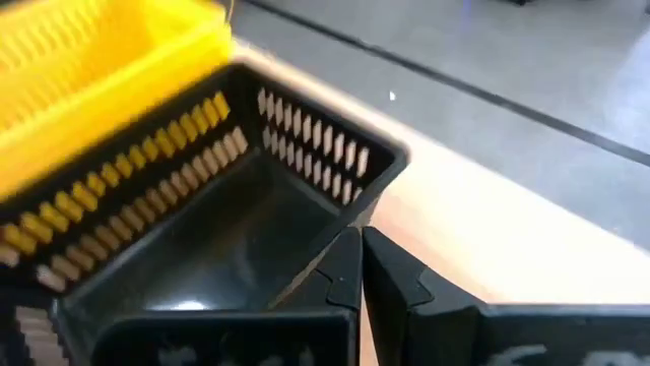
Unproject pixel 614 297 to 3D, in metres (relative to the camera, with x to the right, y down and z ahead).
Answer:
(0.122, 0.049, 0.142)

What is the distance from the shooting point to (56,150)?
0.452ft

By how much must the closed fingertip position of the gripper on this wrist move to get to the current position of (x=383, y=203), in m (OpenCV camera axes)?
(0.017, -0.008, 0.069)

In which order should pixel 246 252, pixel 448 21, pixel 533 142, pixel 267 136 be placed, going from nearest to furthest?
1. pixel 246 252
2. pixel 267 136
3. pixel 533 142
4. pixel 448 21

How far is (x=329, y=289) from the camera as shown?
0.210 ft

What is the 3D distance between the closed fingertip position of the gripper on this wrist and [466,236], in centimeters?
7.9

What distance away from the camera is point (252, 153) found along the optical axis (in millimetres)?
212

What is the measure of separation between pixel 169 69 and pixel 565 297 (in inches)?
8.28

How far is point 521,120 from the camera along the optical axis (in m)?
1.593

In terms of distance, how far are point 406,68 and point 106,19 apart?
1.856 meters

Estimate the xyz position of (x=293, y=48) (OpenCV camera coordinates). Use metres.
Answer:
(-0.249, -0.868, 2.102)

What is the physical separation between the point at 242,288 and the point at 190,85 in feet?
0.350

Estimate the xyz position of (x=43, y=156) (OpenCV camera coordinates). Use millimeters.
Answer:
(-119, -12, 135)

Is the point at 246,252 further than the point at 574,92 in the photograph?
No

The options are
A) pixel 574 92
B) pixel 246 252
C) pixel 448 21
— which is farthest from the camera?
pixel 448 21

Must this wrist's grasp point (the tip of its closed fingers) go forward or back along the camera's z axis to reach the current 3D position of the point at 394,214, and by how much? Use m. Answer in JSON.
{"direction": "forward", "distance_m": 0.065}

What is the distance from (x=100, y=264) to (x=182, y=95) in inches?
3.94

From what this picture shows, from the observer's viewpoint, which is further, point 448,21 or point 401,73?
point 448,21

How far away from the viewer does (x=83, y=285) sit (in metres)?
0.169

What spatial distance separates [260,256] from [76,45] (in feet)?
0.629

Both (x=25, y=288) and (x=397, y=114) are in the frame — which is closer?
(x=25, y=288)

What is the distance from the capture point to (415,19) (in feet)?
7.256

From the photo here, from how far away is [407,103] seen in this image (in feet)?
5.649

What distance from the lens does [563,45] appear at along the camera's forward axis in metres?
1.939

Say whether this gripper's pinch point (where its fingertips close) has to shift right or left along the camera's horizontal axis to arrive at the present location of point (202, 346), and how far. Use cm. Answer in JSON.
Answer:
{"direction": "left", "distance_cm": 2.5}

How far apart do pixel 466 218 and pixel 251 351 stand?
0.155m

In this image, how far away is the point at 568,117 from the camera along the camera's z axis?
1.587m
